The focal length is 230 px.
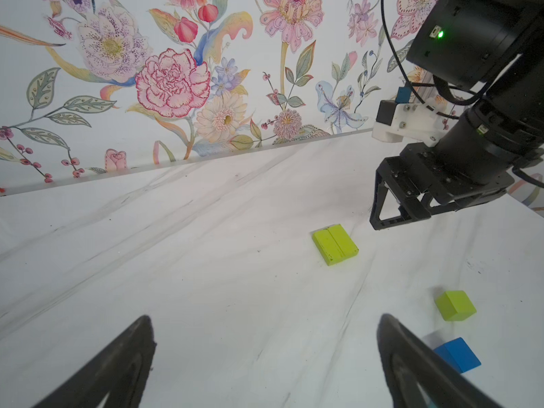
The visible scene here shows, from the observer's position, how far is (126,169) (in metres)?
0.56

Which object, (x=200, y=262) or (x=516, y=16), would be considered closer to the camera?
(x=516, y=16)

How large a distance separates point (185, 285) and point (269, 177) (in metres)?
0.29

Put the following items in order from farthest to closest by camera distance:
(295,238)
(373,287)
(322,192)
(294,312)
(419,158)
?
(322,192) > (295,238) > (373,287) > (294,312) > (419,158)

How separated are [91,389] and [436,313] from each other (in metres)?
0.43

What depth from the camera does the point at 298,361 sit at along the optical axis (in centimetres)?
30.0

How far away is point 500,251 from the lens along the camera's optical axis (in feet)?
1.46

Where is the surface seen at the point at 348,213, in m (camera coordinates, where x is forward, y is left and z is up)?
(0.482, -0.159, -0.017)

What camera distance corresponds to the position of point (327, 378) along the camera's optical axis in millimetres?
291

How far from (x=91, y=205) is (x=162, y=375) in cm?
34.3

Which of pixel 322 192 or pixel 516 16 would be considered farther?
pixel 322 192

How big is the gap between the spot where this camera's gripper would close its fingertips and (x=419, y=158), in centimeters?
21.8

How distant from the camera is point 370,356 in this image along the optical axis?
0.31 m

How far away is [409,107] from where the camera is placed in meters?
0.27

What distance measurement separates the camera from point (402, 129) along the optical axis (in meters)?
0.28

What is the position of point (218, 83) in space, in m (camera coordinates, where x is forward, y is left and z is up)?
(0.524, 0.126, 0.263)

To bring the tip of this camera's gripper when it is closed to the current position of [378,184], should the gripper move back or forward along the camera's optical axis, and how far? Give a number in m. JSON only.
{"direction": "forward", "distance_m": 0.166}

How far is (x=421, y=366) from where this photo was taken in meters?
0.07

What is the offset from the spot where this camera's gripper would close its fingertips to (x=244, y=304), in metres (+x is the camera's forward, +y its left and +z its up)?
(0.247, 0.037, -0.090)

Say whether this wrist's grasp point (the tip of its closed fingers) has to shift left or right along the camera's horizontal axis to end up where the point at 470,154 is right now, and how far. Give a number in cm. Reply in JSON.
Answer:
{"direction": "right", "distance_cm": 17.8}

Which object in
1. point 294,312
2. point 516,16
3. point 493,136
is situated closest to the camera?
point 516,16

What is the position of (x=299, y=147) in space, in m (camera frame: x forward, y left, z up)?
(0.641, -0.076, 0.150)

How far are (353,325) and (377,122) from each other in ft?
0.87

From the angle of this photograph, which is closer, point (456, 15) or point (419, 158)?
point (456, 15)

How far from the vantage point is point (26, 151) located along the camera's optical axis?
45.6 cm

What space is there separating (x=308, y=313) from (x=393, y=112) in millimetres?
278

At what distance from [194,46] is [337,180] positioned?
16.26 inches
